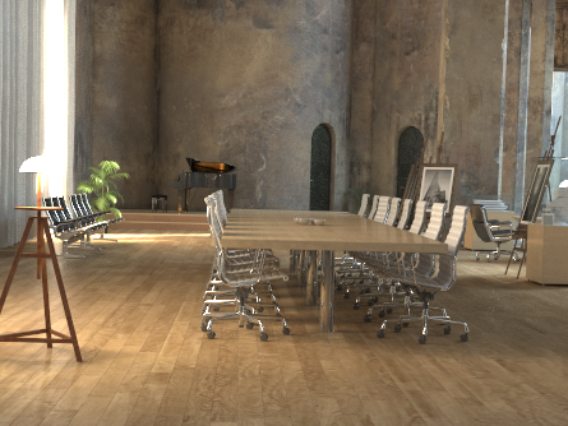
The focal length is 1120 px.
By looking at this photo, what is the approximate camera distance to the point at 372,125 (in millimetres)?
29463

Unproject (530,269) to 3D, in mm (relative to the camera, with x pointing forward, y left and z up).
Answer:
(13796, -3055, -706)

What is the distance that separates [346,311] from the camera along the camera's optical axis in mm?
10147

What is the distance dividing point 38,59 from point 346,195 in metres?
11.8

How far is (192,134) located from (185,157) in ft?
7.36

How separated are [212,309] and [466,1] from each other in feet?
41.4

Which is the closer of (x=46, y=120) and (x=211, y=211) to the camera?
(x=211, y=211)

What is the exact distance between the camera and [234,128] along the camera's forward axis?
2741 cm

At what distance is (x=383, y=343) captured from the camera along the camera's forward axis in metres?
8.19

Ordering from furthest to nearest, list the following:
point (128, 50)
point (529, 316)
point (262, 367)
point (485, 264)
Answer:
1. point (128, 50)
2. point (485, 264)
3. point (529, 316)
4. point (262, 367)

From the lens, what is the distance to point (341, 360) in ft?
24.2

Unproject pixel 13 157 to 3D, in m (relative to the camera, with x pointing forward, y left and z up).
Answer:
(16.91, 4.03, 0.82)

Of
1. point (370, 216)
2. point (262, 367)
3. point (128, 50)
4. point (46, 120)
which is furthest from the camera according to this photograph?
point (128, 50)

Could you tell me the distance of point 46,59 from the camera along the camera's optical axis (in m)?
19.9

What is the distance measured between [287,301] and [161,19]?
19.1 meters

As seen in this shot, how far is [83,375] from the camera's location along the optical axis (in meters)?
6.60

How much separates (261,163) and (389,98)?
3.89 metres

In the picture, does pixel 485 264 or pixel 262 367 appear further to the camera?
pixel 485 264

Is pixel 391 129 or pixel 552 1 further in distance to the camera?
pixel 391 129

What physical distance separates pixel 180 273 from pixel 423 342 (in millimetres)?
5984

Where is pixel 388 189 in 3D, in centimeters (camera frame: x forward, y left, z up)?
(2870, -268, 59)

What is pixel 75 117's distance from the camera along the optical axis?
81.2 ft

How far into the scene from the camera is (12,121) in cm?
1688
